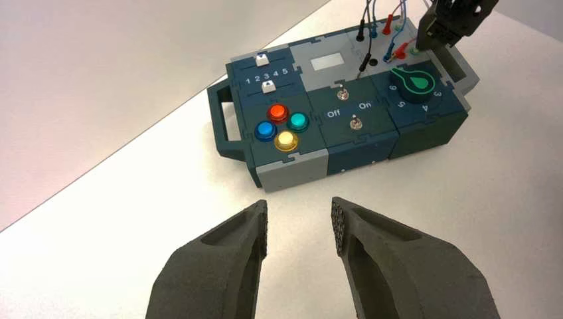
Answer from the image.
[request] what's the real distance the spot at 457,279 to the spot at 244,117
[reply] The distance is about 37.6 centimetres.
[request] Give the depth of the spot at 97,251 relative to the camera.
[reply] It's roughly 44.4 centimetres from the lens.
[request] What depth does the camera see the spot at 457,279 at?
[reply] 7.0 centimetres, roughly.
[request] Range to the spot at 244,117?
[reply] The spot at 244,117 sits about 42.1 centimetres away.
